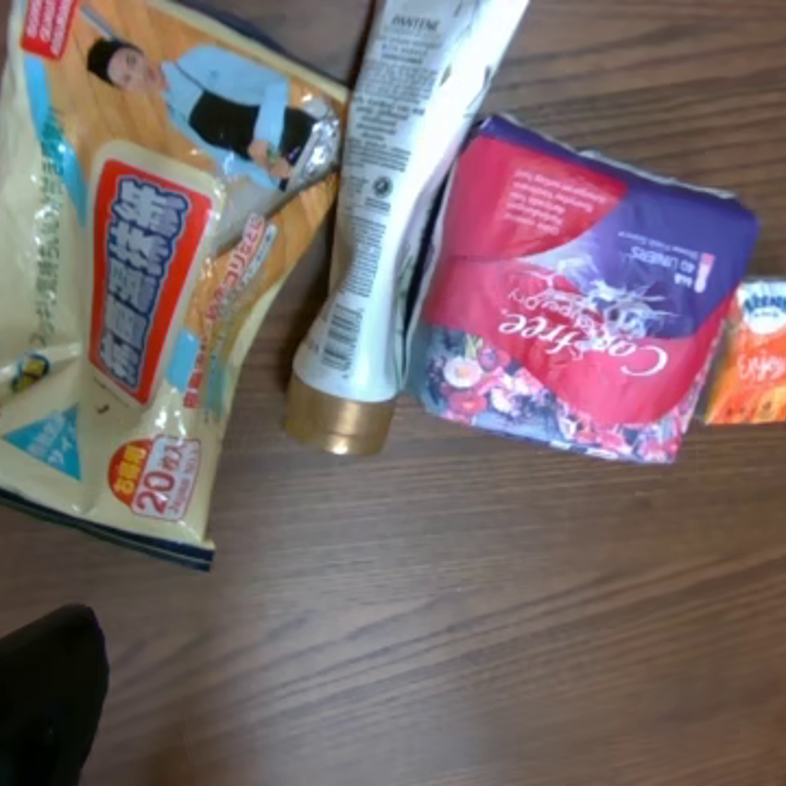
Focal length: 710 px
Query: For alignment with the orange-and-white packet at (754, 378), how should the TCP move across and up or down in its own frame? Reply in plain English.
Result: Shift 14.4 cm right and 7.5 cm down.
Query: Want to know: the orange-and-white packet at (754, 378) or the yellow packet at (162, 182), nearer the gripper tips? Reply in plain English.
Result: The answer is the yellow packet.
